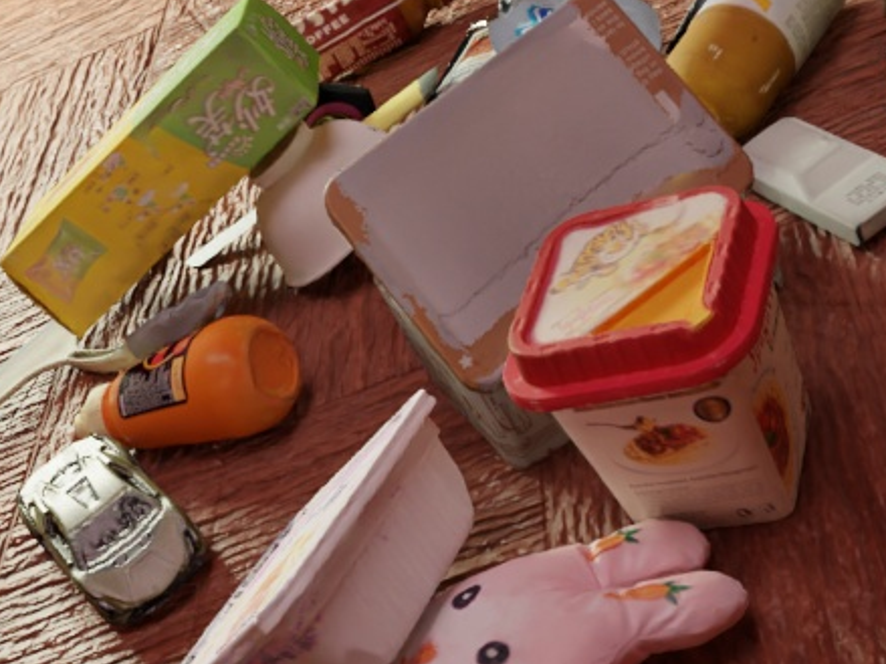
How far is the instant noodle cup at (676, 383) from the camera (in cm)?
81.6
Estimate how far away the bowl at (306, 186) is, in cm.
114.4
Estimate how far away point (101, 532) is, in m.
0.973
